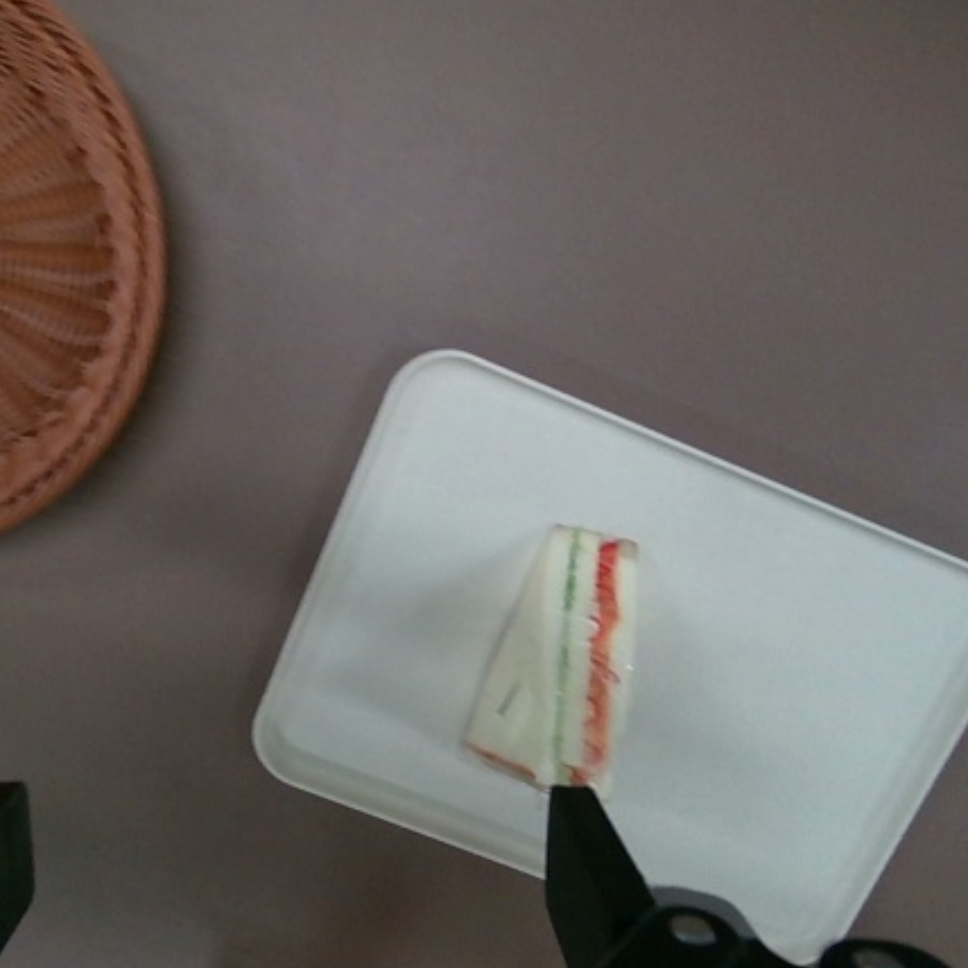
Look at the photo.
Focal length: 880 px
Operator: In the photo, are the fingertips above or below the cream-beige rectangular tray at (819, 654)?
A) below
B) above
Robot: A) below
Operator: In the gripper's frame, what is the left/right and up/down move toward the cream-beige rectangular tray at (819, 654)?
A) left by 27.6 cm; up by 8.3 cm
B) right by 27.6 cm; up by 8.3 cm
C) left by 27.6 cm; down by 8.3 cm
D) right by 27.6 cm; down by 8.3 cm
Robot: D) right by 27.6 cm; down by 8.3 cm
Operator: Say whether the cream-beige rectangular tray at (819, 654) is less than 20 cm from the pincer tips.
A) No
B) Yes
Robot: A) No
